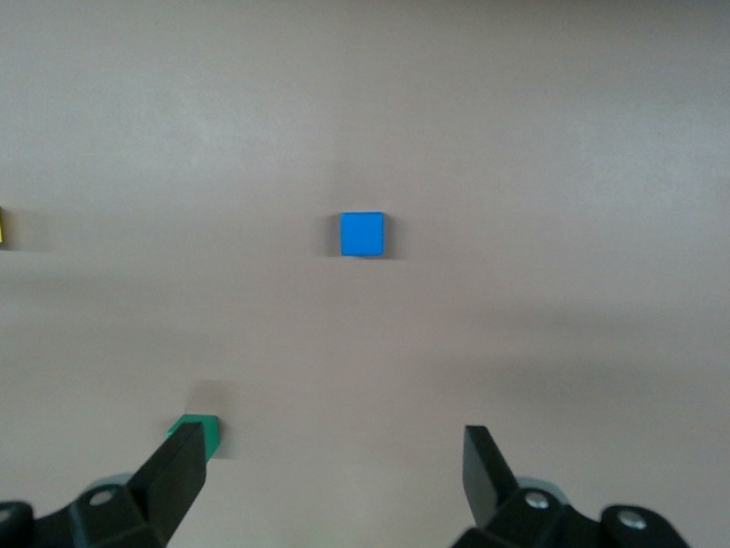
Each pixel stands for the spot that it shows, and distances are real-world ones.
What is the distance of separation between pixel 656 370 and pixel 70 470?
83.9 cm

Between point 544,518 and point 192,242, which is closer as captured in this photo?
point 544,518

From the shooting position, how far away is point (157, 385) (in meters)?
0.614

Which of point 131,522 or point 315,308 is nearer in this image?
point 131,522

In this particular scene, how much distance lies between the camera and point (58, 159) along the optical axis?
1.844 feet

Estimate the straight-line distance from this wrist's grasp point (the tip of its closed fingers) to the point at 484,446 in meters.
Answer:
0.057

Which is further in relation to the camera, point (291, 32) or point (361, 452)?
point (361, 452)

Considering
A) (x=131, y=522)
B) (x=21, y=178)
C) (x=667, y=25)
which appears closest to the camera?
(x=131, y=522)

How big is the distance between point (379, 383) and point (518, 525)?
1.679 ft

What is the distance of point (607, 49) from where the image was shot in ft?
1.685

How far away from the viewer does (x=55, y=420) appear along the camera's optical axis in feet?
2.066

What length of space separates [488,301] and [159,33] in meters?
0.526

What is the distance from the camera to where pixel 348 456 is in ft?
2.038

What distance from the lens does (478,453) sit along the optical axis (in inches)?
5.09

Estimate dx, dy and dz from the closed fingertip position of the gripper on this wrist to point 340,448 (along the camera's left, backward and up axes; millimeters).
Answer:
(28, -456, -182)

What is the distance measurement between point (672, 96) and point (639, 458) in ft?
1.550

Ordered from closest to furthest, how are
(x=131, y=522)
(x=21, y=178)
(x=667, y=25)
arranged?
1. (x=131, y=522)
2. (x=667, y=25)
3. (x=21, y=178)

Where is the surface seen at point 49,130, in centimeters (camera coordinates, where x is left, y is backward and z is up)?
(40.5, -55.6, 18.4)

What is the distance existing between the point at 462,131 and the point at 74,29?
19.24 inches

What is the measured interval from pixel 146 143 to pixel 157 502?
542mm

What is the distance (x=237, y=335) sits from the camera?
595 mm

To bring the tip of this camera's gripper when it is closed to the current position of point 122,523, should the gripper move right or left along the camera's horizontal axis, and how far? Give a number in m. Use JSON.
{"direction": "left", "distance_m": 0.043}

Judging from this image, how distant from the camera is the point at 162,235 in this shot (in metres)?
0.575

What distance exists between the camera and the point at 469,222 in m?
0.555

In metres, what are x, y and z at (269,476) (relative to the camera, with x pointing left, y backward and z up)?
(0.141, -0.632, -0.289)

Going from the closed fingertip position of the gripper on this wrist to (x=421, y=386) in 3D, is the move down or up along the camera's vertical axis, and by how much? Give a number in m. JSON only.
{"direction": "down", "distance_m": 0.090}

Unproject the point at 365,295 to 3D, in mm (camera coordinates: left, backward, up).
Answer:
(3, -578, -25)
